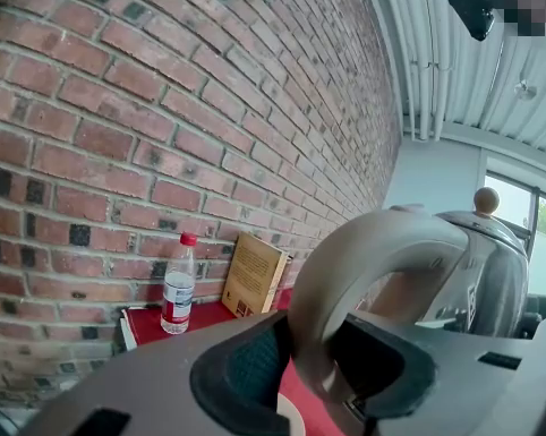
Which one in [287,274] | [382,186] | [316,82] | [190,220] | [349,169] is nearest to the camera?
[190,220]

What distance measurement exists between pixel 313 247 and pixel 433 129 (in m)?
1.937

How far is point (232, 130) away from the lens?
0.398 m

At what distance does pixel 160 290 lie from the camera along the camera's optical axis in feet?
1.229

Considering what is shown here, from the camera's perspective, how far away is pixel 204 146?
0.367 m

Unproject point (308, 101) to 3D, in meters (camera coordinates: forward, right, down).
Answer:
(0.522, 0.108, -0.405)

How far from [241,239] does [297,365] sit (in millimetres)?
422

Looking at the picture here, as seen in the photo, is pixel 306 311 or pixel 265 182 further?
pixel 265 182

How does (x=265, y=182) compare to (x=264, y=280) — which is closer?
(x=264, y=280)

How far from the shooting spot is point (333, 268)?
0.232ft

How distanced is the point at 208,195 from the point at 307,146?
388mm

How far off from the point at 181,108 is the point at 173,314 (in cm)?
41.1

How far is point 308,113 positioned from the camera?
0.543 meters

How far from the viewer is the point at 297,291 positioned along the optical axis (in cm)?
8.1

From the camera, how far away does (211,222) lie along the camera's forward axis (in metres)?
0.435

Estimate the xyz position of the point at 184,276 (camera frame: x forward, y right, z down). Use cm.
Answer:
(32.1, -17.9, 11.3)

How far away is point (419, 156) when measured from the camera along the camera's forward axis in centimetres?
156.6

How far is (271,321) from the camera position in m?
0.085

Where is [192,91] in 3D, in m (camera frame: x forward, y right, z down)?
(0.306, -0.175, -0.258)

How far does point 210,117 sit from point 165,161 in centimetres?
13.3

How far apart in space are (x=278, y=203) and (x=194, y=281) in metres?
0.350

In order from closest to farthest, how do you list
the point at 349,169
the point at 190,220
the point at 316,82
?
the point at 190,220
the point at 316,82
the point at 349,169
